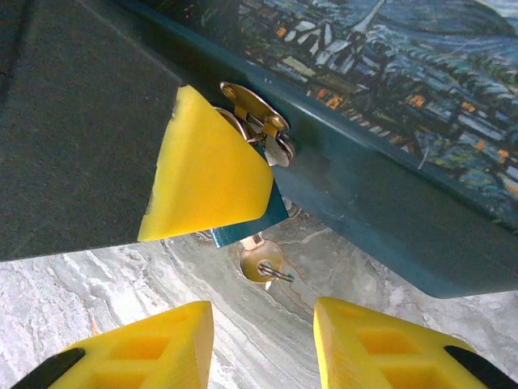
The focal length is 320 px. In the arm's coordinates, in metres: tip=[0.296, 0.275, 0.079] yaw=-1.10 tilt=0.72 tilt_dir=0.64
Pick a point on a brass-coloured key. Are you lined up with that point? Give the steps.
Brass-coloured key: at (261, 261)
Where the gripper would land if it went straight down: (282, 301)
Offset right in the image: about -0.010 m
Offset up in the image: about 0.018 m
Image right, in the arm's axes = (cos(yaw), sin(yaw)) = (cos(-1.10), sin(-1.10)) = (0.454, -0.891)
Image up, in the arm's axes = (-sin(yaw), cos(yaw)) = (0.891, 0.454)
Move = offset right * image right + offset up * image up = -0.010 * (0.454, -0.891) + 0.018 * (0.891, 0.454) = (0.011, 0.017) m
Target = tip + move = (0.296, 0.275) + (0.011, 0.017) = (0.307, 0.292) m
Distance to move = sqrt(0.011^2 + 0.017^2) = 0.02025 m
Lined up (within 0.02 m)? 0.02025 >= 0.02, so no
